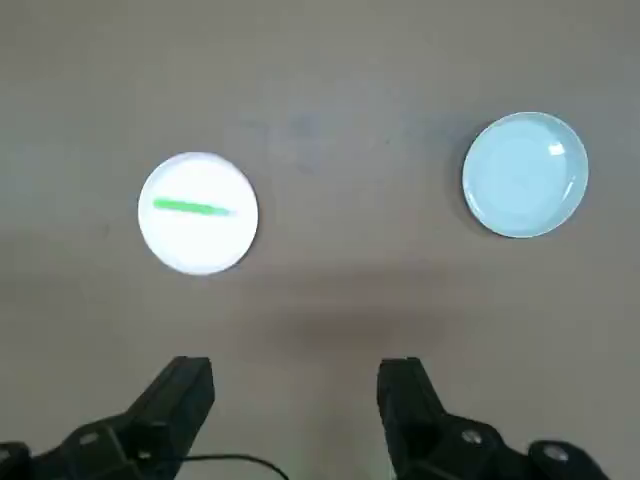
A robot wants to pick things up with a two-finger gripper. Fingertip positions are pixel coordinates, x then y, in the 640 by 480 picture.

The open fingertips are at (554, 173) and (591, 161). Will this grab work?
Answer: Yes

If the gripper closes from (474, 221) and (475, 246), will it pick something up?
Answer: No

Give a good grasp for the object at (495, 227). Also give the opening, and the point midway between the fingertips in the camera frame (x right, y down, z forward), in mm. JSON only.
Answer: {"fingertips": [[521, 217], [522, 242]], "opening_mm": 39, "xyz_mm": [307, -22, 594]}

